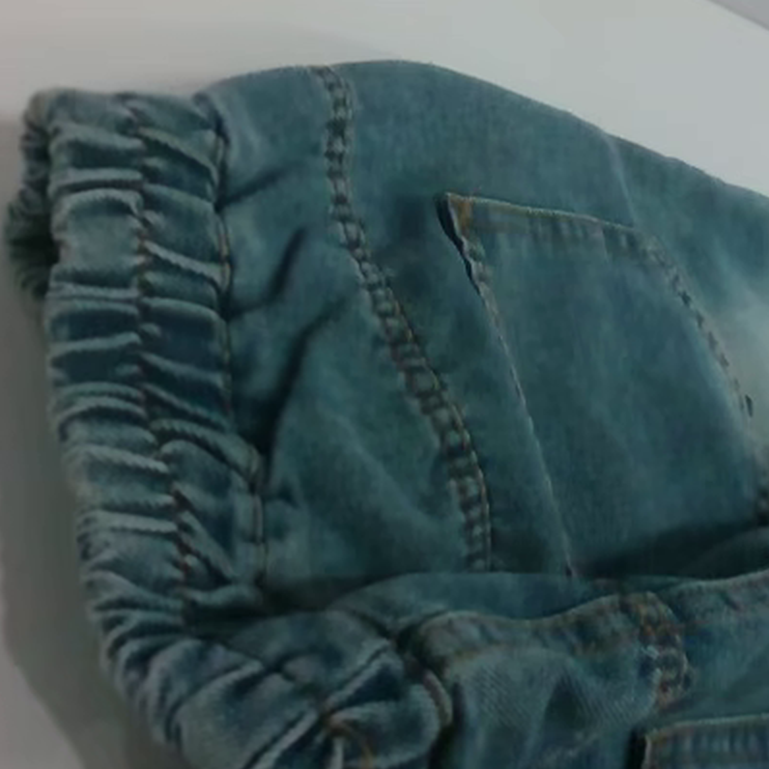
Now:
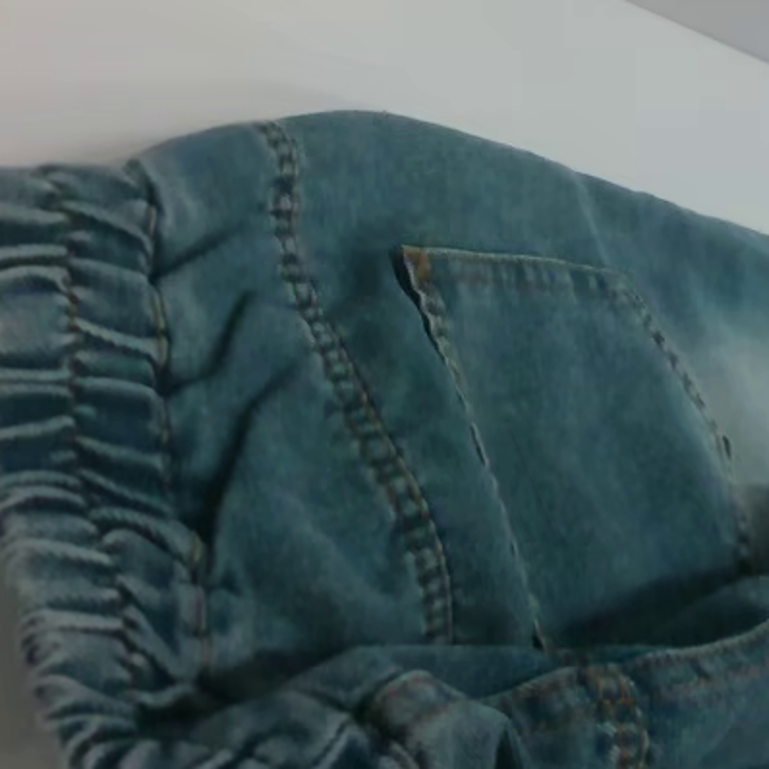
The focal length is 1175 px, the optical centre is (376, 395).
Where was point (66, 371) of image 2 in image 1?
[135, 291]
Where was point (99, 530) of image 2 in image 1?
[158, 440]
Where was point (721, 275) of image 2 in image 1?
[746, 243]
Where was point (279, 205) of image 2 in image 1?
[332, 147]
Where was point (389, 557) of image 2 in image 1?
[433, 483]
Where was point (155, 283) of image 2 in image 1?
[220, 211]
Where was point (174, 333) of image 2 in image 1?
[237, 260]
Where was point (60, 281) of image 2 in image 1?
[134, 204]
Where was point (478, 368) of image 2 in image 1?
[515, 314]
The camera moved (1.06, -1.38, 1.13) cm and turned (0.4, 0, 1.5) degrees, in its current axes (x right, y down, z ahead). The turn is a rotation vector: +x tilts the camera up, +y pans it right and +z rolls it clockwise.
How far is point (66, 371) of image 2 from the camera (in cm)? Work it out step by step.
Match in image 1: (135, 291)
Lens distortion: small
Corrected for the turn = (135, 291) rotated by (-0.4, 0, -1.5) degrees = (133, 306)
Parallax in x = 133 - 66 = 67 px
Pixels from centre = 133 - 376 = -243 px
Depth = (focal length * move right - pixels from centre * move ahead) / parallax = (1175 * 1.06 - (-243) * 1.13) / 67 = (1245.5 - (-274.59)) / 67 = 1520.09 / 67 = 22.7 cm
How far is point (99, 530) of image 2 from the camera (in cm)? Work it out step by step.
Match in image 1: (158, 440)
Lens distortion: small
Corrected for the turn = (158, 440) rotated by (-0.4, 0, -1.5) degrees = (159, 454)
Parallax in y = 454 - 530 = -76 px
Pixels from centre = 454 - 395 = 59 px
Depth = (focal length * move down - pixels from centre * move ahead) / parallax = (1175 * (-1.38) - 59 * 1.13) / (-76) = (-1621.5 - 66.67) / (-76) = -1688.17 / (-76) = 22.2 cm
